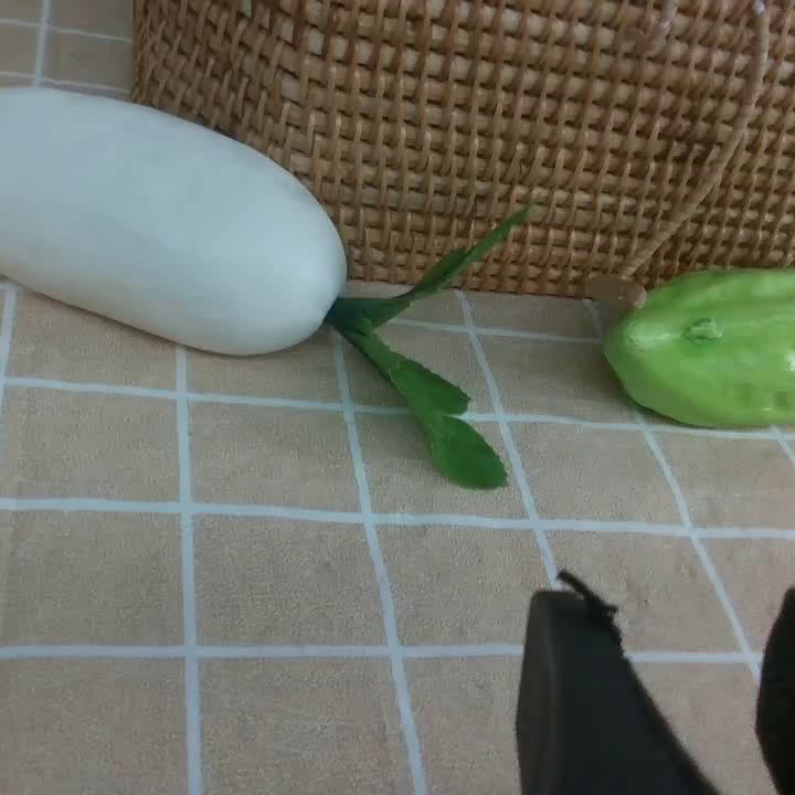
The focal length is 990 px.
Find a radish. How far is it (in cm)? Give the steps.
Location: (127, 220)
Edges: (94, 312), (165, 114)
Apparent size = sqrt((165 - 94)^2 + (312 - 114)^2) = 210 px
Actual size ≈ 6.3 cm
Depth = focal length * actual size / apparent size = 990 * 6.3 / 210 = 29.7 cm
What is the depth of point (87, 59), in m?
0.418
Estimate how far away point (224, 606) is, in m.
0.245
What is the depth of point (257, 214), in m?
0.285
